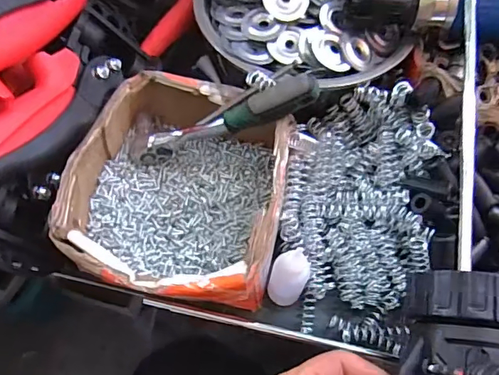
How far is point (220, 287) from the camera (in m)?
0.303
